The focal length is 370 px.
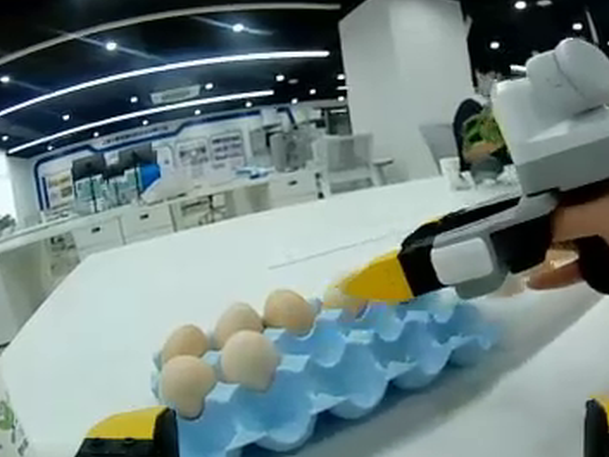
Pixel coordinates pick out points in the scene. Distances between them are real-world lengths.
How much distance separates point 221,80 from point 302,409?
6248mm

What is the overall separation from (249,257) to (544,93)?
1.851ft

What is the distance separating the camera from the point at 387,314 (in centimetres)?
27.4

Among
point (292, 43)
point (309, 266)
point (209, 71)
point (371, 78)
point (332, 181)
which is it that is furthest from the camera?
point (209, 71)

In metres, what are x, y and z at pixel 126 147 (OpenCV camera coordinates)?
(-3.151, -1.391, 5.755)

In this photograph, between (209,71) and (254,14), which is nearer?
(254,14)

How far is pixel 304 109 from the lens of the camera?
19.800ft

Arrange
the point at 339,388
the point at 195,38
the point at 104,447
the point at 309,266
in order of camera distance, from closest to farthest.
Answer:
the point at 104,447 → the point at 339,388 → the point at 309,266 → the point at 195,38

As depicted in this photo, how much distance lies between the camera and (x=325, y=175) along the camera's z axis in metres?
3.141

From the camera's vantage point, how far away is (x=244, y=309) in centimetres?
27.6

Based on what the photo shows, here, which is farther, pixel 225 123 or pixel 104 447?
pixel 225 123

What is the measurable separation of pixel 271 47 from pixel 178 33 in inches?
58.35

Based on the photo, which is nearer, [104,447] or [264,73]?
[104,447]

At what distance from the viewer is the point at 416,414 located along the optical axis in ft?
0.644

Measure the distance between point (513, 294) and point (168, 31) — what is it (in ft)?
16.069

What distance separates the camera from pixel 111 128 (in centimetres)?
565.0

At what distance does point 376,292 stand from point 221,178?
3368 mm

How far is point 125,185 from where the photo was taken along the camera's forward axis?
5.337 metres

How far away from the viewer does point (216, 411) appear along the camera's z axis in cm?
18.9

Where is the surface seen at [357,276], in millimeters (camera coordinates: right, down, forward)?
(33, 30, 228)

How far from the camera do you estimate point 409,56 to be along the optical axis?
3.376m

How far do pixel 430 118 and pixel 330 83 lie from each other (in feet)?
8.974

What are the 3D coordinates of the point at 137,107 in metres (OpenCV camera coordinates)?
(-3.003, -2.072, 5.697)
